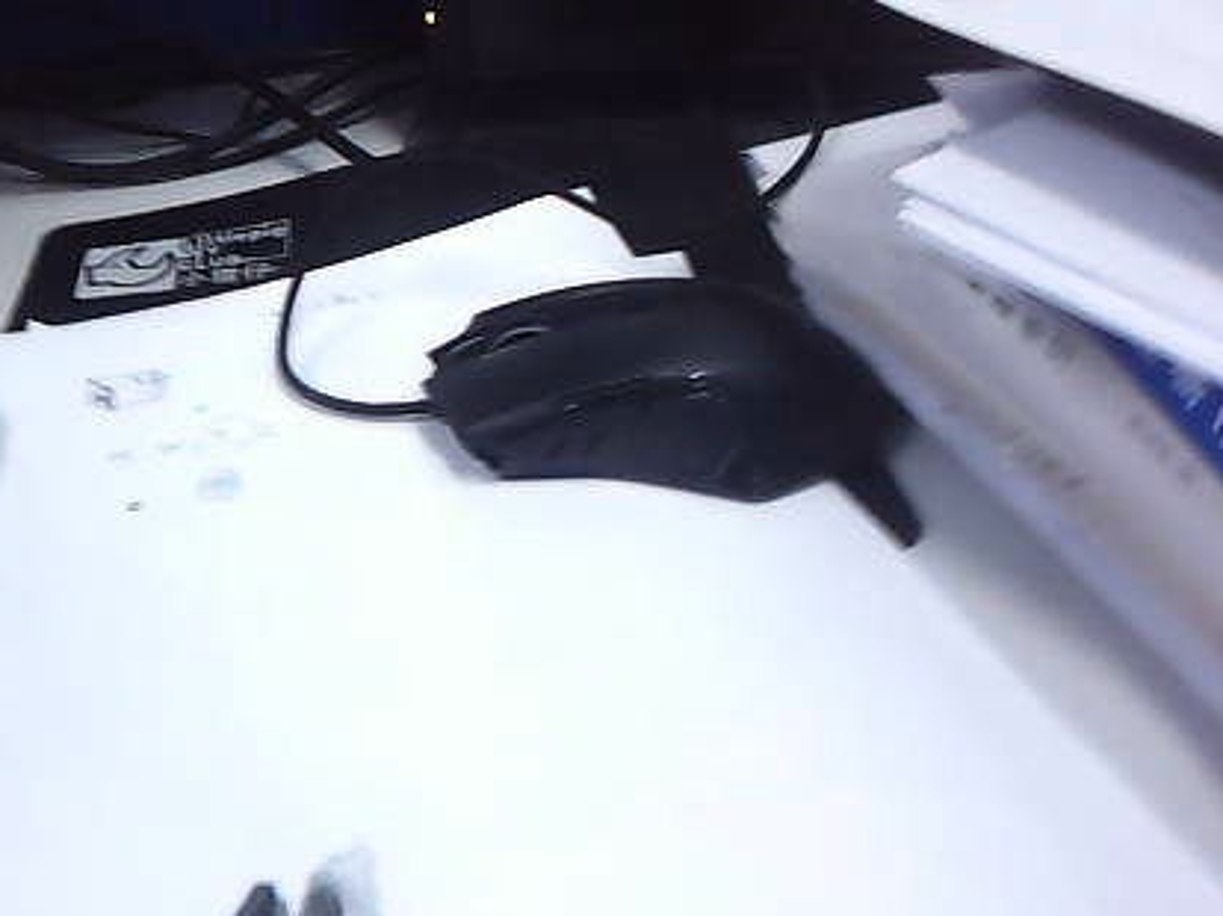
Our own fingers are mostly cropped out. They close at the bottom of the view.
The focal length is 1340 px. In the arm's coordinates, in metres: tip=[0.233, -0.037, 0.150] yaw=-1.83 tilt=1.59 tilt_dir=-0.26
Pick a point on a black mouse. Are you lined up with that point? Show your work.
Black mouse: pixel (651, 388)
Where the gripper would land if lowered vertically: below the image
Offset right in the image ≈ 0.054 m
Offset up in the image ≈ 0.232 m
Image right, in the arm's axes = (cos(yaw), sin(yaw)) = (cos(-1.83), sin(-1.83)) = (-0.256, -0.967)
Image up, in the arm's axes = (-sin(yaw), cos(yaw)) = (0.967, -0.256)
Move = offset right × image right + offset up × image up = 0.054 × (-0.256, -0.967) + 0.232 × (0.967, -0.256) = (0.211, -0.112) m
New position = tip + move = (0.233, -0.037) + (0.211, -0.112) = (0.444, -0.149) m
Length of the move = √(0.211² + (-0.112)²) = 0.239 m
Lined up (within 0.02 m)? 0.239 ≥ 0.02, so no
